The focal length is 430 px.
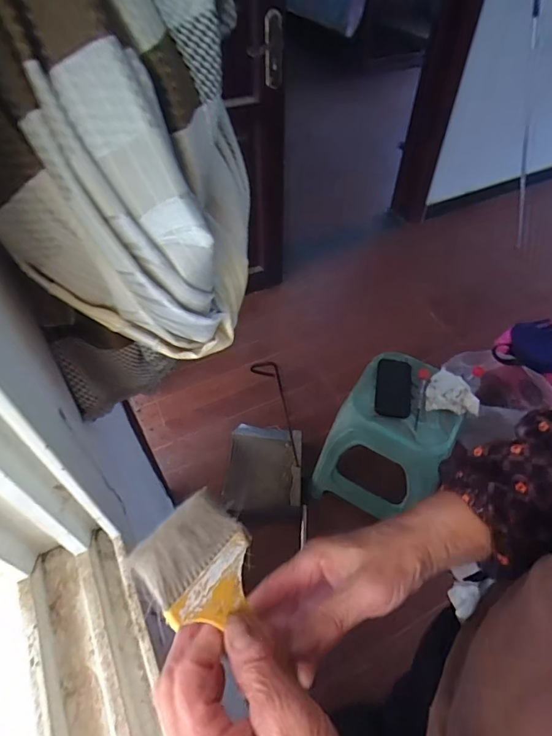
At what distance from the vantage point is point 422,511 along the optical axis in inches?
12.32

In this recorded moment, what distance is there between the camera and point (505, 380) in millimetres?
1445

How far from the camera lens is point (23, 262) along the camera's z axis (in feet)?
0.84

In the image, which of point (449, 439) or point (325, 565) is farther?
point (449, 439)

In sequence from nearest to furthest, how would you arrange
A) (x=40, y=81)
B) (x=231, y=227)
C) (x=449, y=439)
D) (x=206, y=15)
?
(x=40, y=81) < (x=206, y=15) < (x=231, y=227) < (x=449, y=439)

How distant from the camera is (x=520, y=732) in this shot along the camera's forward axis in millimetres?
186

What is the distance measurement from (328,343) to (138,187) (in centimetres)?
167.4

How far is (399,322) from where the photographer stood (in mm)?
1920

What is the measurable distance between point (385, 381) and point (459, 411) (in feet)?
0.61

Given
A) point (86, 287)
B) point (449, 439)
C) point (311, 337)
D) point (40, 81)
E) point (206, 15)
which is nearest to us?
point (40, 81)

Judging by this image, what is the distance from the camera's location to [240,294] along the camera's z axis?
33.7cm

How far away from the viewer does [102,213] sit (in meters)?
0.21

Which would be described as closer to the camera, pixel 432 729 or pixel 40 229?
pixel 40 229

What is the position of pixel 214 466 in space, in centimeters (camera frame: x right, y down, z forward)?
(-21.2, 34.2, 148.5)

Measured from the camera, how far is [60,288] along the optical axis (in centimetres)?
27.0

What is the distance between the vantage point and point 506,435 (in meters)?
1.32

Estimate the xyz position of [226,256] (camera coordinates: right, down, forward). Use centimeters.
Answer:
(-3.8, -8.5, 32.6)

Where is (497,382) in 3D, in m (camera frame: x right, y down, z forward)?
(0.768, 0.050, 1.485)

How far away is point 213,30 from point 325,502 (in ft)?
4.68

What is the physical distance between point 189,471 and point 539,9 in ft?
7.62

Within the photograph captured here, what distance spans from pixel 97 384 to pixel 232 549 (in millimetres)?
209

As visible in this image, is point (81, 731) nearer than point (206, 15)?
No

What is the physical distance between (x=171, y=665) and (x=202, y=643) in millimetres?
25
